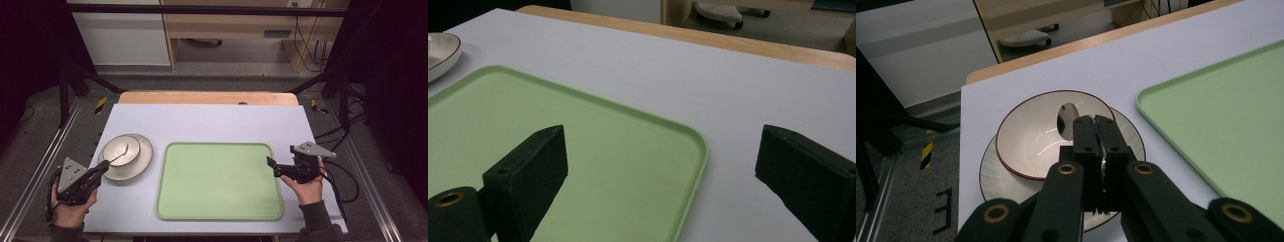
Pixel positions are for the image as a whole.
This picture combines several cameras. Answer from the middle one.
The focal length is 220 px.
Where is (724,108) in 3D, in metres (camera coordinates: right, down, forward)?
(0.103, -0.015, 0.274)

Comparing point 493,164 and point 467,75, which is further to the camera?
point 467,75

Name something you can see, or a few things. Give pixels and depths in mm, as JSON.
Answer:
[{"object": "tray", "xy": [605, 151], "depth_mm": 237}]

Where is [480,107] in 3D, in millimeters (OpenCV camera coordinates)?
(-223, -18, 300)

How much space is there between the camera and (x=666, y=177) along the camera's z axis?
21.2cm

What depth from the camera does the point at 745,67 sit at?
1.088 ft

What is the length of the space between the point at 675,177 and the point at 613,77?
18.4cm

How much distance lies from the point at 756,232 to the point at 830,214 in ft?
0.431

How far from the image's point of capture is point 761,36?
1509 mm

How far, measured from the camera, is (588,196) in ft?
0.670

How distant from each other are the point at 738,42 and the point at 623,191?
0.364 meters

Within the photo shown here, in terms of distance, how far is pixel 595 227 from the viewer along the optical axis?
0.606 ft

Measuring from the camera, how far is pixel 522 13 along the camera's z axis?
538 mm

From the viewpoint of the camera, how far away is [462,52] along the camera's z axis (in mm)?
417

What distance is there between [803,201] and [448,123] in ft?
1.215

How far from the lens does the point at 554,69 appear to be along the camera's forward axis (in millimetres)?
358

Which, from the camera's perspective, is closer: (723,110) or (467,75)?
(723,110)

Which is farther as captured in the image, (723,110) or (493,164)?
(723,110)
